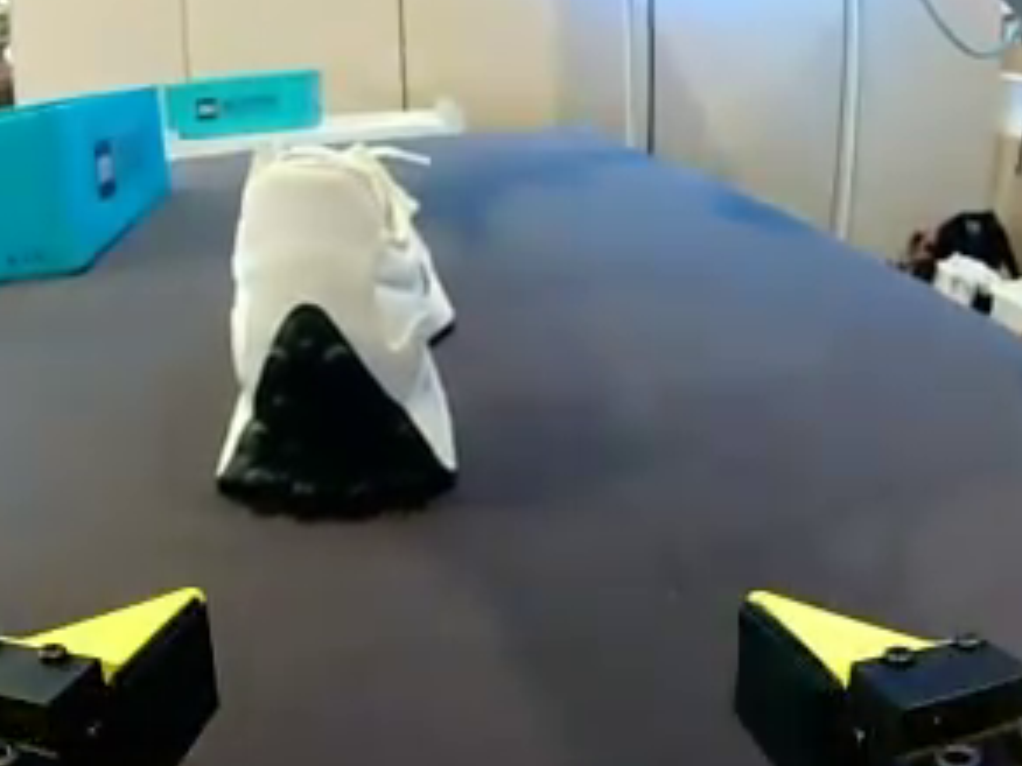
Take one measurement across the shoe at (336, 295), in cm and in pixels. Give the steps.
Real size ≈ 12.8 cm
Endpoints: (336, 152), (336, 515)
Apparent size = 515 − 152 = 363 px
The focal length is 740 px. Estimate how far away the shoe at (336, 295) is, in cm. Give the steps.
Depth = focal length × real size ÷ apparent size = 740 × 12.8 ÷ 363 = 26.1 cm
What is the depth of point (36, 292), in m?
0.52
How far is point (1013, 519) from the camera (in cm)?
22.7
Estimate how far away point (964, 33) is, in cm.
235.1
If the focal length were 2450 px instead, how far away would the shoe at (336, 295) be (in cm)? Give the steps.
Depth = focal length × real size ÷ apparent size = 2450 × 12.8 ÷ 363 = 86.4 cm
